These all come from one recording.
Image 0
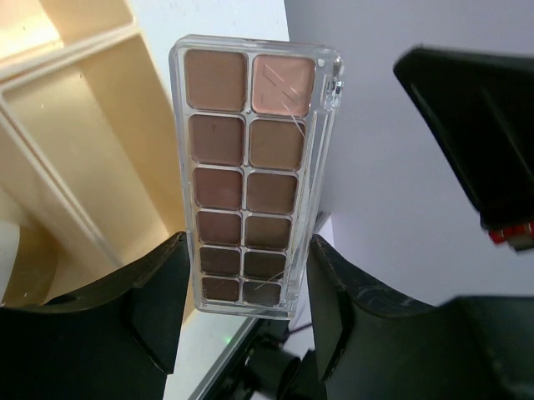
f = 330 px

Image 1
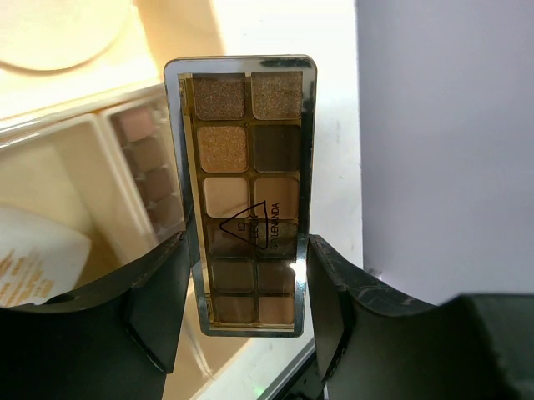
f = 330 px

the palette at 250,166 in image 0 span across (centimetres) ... 5.1
